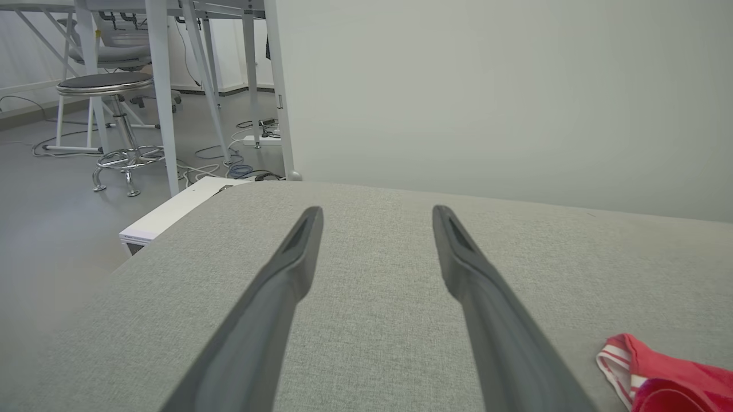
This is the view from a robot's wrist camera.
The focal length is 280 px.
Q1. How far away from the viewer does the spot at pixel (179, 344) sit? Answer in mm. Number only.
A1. 233

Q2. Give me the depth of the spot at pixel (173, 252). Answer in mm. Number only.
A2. 339

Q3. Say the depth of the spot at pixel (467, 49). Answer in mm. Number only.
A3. 552

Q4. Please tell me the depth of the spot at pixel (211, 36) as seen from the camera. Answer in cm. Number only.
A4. 245.9

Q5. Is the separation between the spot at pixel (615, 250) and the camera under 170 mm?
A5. No.

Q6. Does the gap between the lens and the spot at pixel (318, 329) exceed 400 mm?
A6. No.

